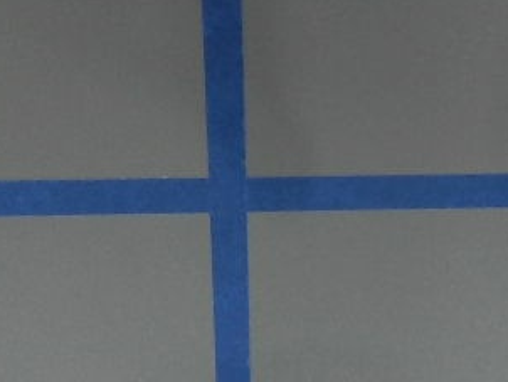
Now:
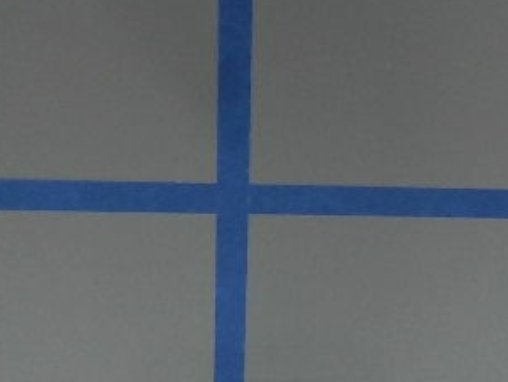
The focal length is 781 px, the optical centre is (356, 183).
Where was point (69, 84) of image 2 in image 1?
[32, 69]
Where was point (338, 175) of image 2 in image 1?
[349, 164]
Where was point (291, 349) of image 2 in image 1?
[303, 362]
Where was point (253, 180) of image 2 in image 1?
[250, 173]
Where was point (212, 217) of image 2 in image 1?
[206, 217]
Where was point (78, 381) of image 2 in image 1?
out of view
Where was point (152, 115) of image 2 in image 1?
[130, 101]
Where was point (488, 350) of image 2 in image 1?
out of view
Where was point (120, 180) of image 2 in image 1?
[97, 178]
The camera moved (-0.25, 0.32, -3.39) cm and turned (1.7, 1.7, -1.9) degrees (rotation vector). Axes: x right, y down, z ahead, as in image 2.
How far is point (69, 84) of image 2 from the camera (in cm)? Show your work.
Match in image 1: (32, 69)
Lens distortion: small
Without the rotation = (32, 69) rotated by (-1.7, -1.7, 1.9) degrees = (10, 80)
Disparity in x = 10 − 69 = -59 px
Pixels from centre = 10 − 356 = -346 px
Depth = (focal length × move right − pixels from centre × move ahead) / disparity = (781 × (-0.25) − (-346) × (-3.39)) / (-59) = (-195.25 − 1172.94) / (-59) = -1368.19 / (-59) = 23.2 cm
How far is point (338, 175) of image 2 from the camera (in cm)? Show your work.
Match in image 1: (349, 164)
Lens distortion: small
Without the rotation = (349, 164) rotated by (-1.7, -1.7, 1.9) degrees = (326, 187)
Disparity in x = 326 − 338 = -12 px
Pixels from centre = 326 − 356 = -30 px
Depth = (focal length × move right − pixels from centre × move ahead) / disparity = (781 × (-0.25) − (-30) × (-3.39)) / (-12) = (-195.25 − 101.7) / (-12) = -296.95 / (-12) = 24.7 cm
